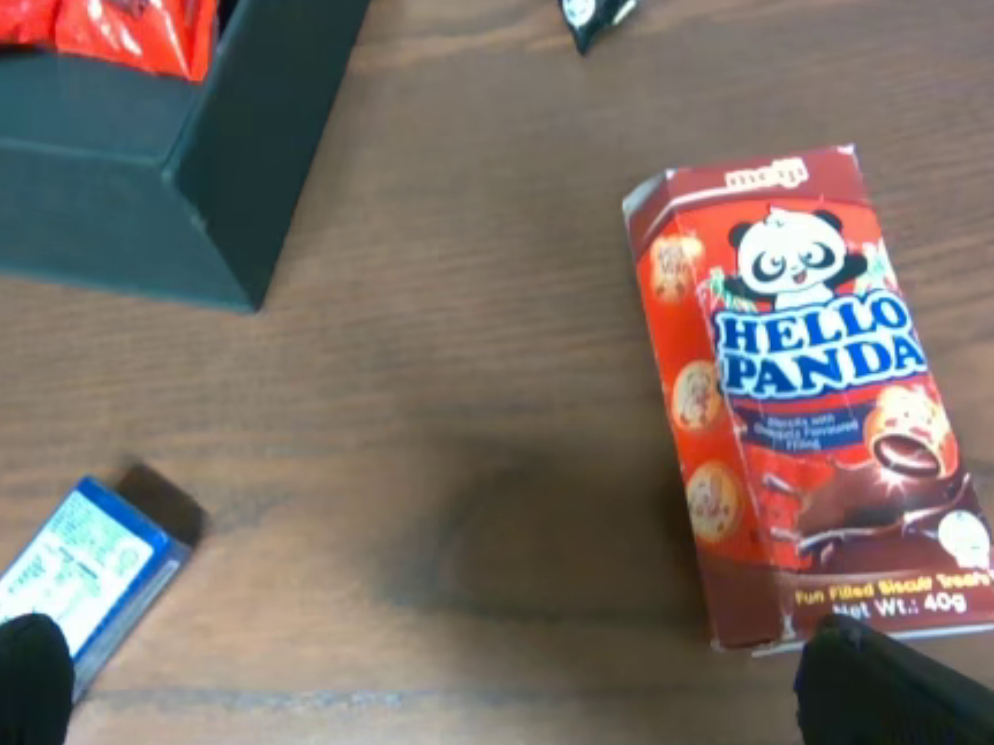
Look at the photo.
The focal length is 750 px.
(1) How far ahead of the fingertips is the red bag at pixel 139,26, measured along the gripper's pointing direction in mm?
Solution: approximately 263mm
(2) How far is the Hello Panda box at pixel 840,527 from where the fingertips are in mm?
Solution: approximately 138mm
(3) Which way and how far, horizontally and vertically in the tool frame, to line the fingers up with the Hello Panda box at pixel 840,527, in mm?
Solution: 102mm right / 36mm down
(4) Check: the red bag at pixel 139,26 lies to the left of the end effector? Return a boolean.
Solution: true
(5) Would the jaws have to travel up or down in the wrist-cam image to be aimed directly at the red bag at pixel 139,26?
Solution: up
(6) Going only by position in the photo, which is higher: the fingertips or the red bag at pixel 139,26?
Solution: the red bag at pixel 139,26
